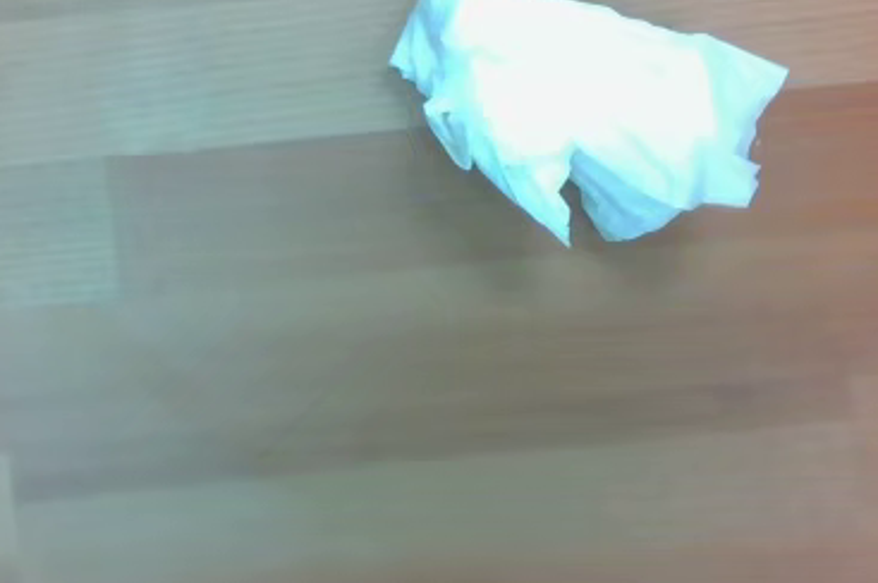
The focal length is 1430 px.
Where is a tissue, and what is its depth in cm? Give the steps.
Position in the image: (587, 125)
Opposite edges: (400, 38), (754, 190)
Size in pixels = √((754 − 400)² + (190 − 38)²) = 385 px
True size ≈ 10.4 cm
Depth = focal length × true size ÷ size in pixels = 1430 × 10.4 ÷ 385 = 38.6 cm
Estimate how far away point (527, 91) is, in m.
0.375
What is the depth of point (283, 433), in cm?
41.4
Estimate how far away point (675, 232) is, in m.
0.414
